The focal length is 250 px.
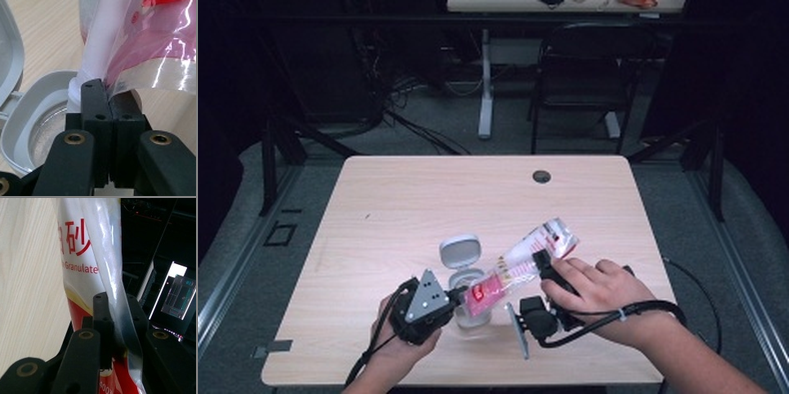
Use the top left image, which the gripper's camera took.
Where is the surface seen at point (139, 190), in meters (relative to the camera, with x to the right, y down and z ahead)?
(0.014, 0.030, 0.082)

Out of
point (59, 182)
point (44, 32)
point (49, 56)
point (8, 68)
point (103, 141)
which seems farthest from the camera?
point (44, 32)

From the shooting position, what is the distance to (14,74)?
0.161m

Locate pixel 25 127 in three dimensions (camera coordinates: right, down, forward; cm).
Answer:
(-4.6, 1.9, 15.7)

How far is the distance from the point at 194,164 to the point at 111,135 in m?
0.029

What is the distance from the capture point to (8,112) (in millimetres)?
151

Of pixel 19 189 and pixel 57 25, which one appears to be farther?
pixel 57 25

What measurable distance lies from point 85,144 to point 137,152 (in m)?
0.018

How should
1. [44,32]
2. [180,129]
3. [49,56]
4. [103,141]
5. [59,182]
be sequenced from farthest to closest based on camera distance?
[44,32], [49,56], [180,129], [103,141], [59,182]

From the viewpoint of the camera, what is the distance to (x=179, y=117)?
0.256m

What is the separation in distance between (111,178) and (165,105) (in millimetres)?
188

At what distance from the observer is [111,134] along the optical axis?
0.086 m

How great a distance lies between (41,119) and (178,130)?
0.461 feet

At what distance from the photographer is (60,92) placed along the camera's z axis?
6.83 inches

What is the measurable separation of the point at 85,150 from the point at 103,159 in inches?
0.69

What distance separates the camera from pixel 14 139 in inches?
5.70

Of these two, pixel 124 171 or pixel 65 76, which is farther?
pixel 65 76

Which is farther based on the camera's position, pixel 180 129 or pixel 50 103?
pixel 180 129

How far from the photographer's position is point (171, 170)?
0.063m

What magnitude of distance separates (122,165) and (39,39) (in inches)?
12.24

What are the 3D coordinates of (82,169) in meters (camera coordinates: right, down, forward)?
(-0.004, 0.018, 0.064)

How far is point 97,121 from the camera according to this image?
8.5 centimetres

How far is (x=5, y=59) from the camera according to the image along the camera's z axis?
15.7cm
